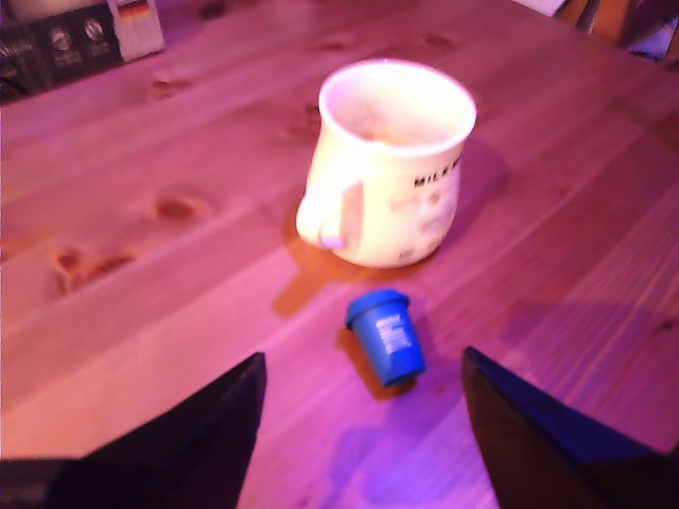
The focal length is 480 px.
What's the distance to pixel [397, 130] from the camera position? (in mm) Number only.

304

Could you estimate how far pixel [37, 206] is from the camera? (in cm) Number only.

30.8

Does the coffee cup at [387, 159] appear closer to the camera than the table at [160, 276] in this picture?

yes

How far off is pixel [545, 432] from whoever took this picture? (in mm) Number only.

85

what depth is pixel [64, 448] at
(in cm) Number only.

21.7

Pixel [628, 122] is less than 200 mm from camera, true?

no

